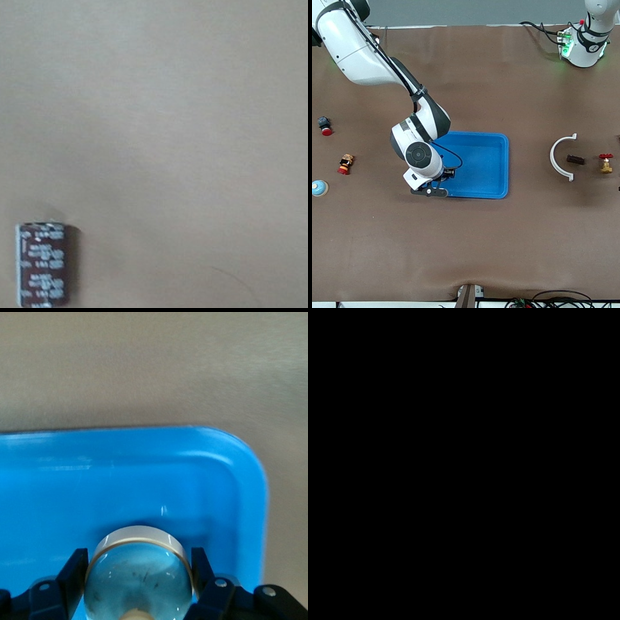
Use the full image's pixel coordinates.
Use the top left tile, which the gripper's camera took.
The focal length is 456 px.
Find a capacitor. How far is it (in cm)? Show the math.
Pixel: (43, 266)
Endpoints: (16, 266), (67, 266)
Span in the image = 67 - 16 = 51 px
Actual span: about 2.7 cm
Distance = focal length * actual span / span in the image = 456 * 2.7 / 51 = 24.1 cm
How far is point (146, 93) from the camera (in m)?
0.262
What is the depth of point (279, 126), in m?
0.257
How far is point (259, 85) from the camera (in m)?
0.256
